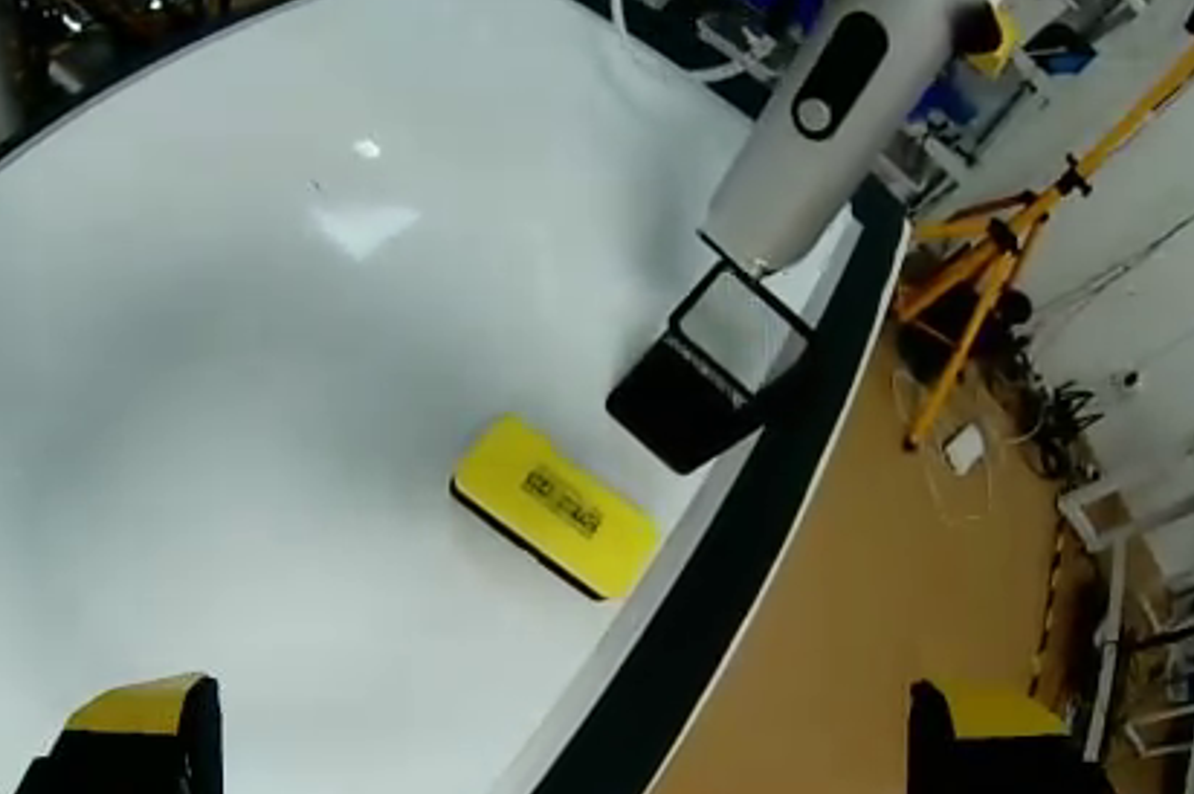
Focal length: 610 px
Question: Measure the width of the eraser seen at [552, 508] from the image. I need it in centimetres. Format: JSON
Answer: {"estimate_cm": 5.3}

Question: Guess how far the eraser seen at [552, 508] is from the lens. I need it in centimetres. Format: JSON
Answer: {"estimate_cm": 31.7}

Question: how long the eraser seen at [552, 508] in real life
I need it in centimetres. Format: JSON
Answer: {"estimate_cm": 11.3}

